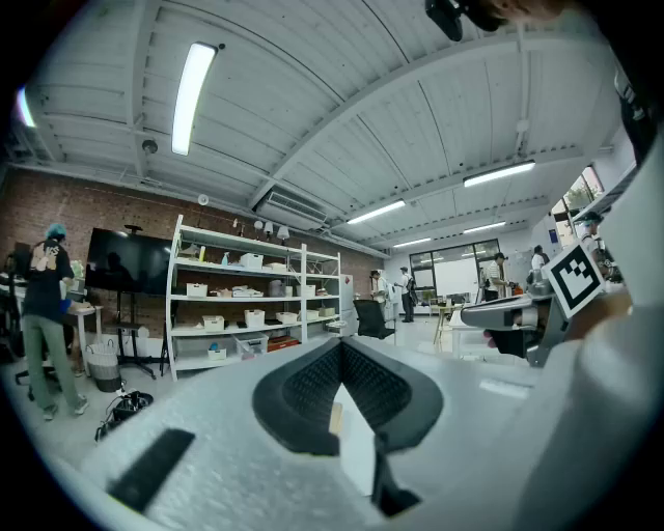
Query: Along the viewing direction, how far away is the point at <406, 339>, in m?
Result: It's about 3.085 meters away.
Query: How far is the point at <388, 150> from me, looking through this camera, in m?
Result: Roughly 1.883 meters.
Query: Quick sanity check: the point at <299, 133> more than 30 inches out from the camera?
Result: yes
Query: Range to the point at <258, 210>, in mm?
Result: It's about 2750 millimeters away.
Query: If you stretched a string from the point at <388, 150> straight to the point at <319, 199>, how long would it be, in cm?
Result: About 154.8 centimeters, straight-line.
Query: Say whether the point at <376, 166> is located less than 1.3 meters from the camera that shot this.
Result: no
